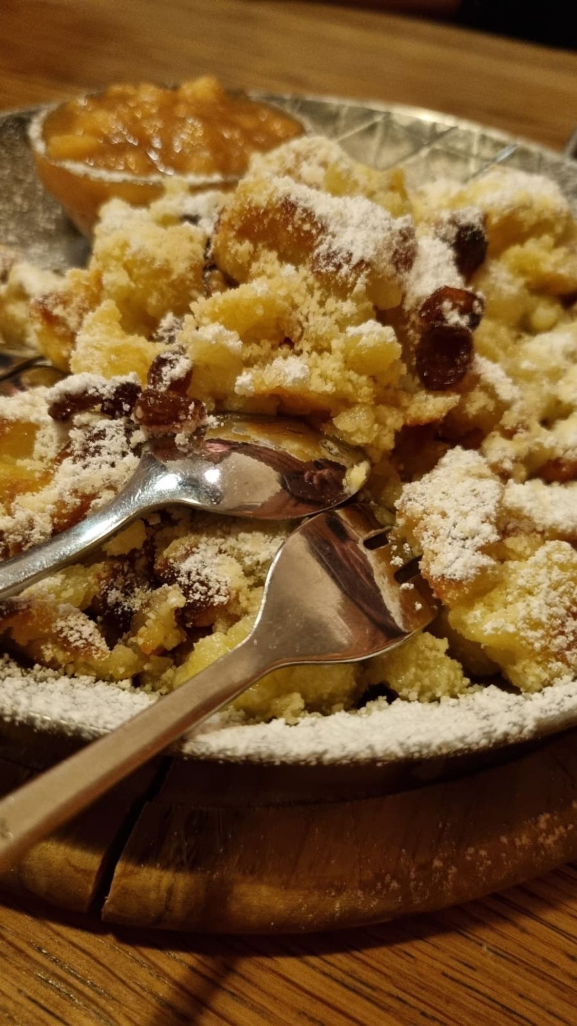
| viewer distance to the raisin seen at (96, 397) | 221 millimeters |
| the raisin seen at (96, 397) longest visible dimension | 19 millimeters |
